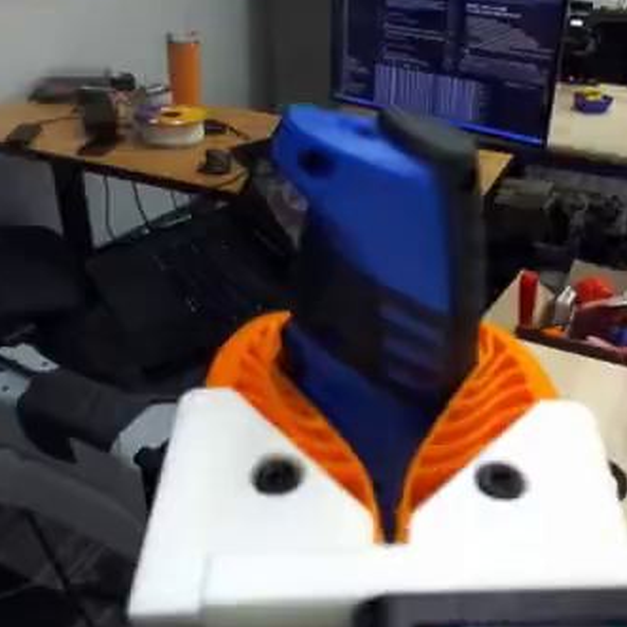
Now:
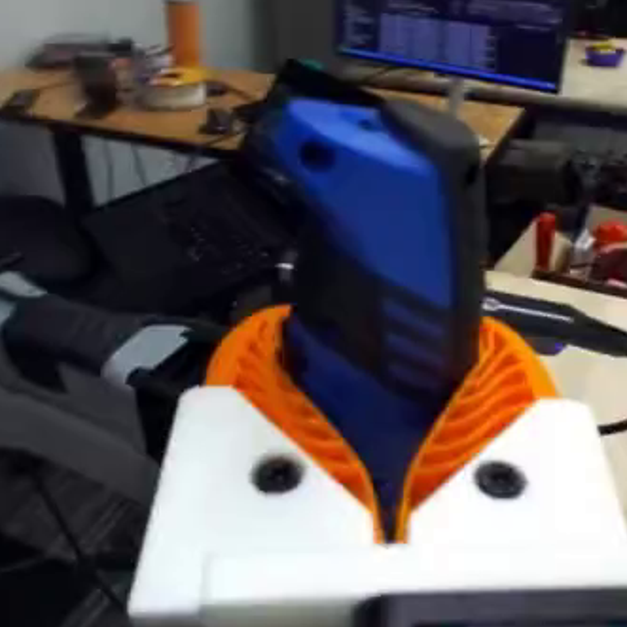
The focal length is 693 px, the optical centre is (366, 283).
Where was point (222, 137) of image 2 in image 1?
[222, 179]
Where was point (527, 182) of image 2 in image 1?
[518, 217]
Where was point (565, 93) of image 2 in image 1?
[553, 140]
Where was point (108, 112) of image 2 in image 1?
[109, 149]
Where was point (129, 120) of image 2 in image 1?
[130, 157]
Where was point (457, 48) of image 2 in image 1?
[449, 101]
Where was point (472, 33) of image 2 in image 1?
[463, 87]
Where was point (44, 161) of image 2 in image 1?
[44, 195]
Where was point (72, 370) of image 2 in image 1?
[83, 445]
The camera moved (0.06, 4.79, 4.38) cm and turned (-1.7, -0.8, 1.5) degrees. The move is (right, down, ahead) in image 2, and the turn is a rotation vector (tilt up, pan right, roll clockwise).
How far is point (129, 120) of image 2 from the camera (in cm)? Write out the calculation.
In image 1: (130, 157)
Lens distortion: small
Without the rotation = (130, 157) rotated by (1.7, 0.8, -1.5) degrees = (136, 142)
Shift in y = 142 - 120 = 22 px
Pixels from centre = 142 - 283 = -141 px
Depth = (focal length * move down - pixels from centre * move ahead) / shift = (693 * 4.79 - (-141) * 4.38) / 22 = (3319.47 - (-617.58)) / 22 = 3937.05 / 22 = 179.0 cm
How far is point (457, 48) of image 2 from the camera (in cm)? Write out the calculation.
In image 1: (449, 101)
Lens distortion: small
Without the rotation = (449, 101) rotated by (1.7, 0.8, -1.5) degrees = (454, 76)
Shift in y = 76 - 48 = 28 px
Pixels from centre = 76 - 283 = -207 px
Depth = (focal length * move down - pixels from centre * move ahead) / shift = (693 * 4.79 - (-207) * 4.38) / 28 = (3319.47 - (-906.66)) / 28 = 4226.13 / 28 = 150.9 cm
